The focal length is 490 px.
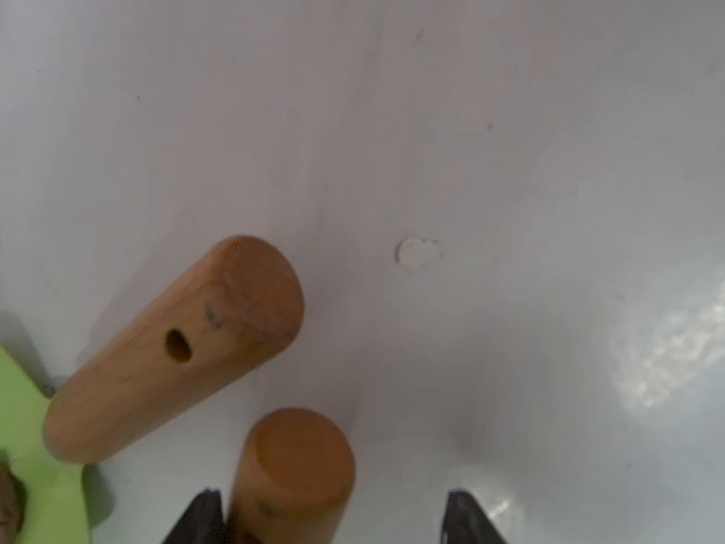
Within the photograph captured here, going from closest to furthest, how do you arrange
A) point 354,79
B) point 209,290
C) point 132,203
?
point 209,290 < point 354,79 < point 132,203

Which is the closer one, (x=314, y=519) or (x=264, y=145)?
(x=314, y=519)

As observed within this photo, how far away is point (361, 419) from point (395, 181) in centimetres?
5.3

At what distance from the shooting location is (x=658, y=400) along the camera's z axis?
100 millimetres

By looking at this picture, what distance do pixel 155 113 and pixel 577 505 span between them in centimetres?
12.9

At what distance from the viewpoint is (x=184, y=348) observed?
0.093 m

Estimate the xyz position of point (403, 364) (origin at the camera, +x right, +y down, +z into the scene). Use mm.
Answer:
(9, 19, 113)

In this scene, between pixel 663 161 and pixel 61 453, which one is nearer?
pixel 663 161

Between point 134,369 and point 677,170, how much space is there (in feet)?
0.361

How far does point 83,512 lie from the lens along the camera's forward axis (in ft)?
0.464

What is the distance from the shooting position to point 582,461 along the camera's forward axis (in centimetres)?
10.6

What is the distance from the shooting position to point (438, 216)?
0.105 metres

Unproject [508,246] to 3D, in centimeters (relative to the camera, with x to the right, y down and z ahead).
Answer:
(3.0, -0.5, 10.2)

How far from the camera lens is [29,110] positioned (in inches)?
5.04

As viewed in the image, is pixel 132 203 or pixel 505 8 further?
pixel 132 203

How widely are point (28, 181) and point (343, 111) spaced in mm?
96

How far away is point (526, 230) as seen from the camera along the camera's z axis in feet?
0.330

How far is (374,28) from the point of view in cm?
10.1

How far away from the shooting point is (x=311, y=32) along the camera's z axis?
0.104 m

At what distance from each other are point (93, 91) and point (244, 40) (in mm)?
46

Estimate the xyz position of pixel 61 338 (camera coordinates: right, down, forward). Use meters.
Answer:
(-0.090, 0.018, 0.139)

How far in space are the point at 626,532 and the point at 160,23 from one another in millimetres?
149

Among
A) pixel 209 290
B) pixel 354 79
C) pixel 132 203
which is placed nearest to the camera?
pixel 209 290
